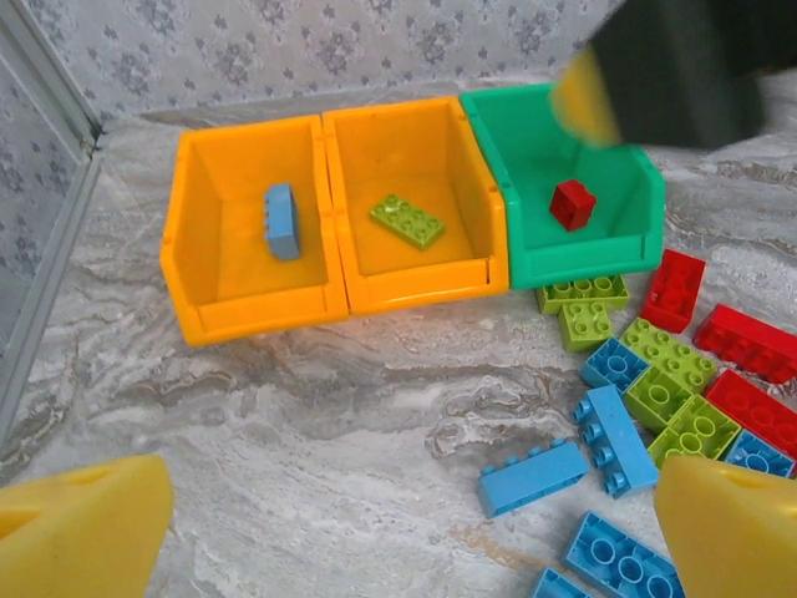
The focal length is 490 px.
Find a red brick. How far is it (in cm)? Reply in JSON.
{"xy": [573, 203], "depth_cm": 41.2}
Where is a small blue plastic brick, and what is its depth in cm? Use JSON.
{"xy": [283, 223], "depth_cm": 40.5}
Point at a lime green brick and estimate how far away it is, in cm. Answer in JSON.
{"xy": [407, 221], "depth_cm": 43.0}
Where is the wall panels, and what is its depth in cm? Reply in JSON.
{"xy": [313, 51], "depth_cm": 55.4}
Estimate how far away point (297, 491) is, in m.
0.32
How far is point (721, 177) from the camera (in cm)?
46.8
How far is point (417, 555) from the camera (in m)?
0.29
